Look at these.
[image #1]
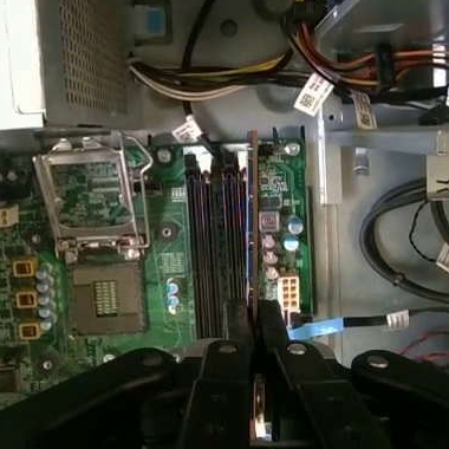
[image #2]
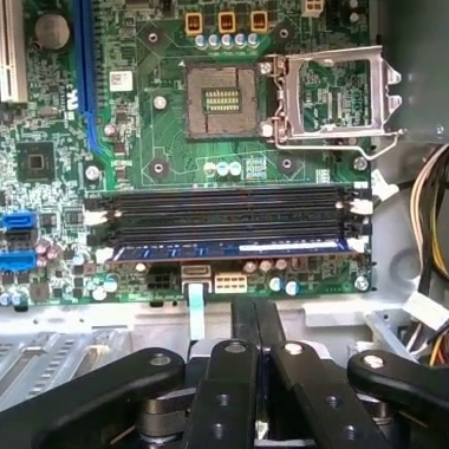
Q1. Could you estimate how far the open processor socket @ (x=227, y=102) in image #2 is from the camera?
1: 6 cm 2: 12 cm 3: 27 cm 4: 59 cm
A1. 3

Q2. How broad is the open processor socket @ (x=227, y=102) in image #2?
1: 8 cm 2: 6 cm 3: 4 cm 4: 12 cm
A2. 3

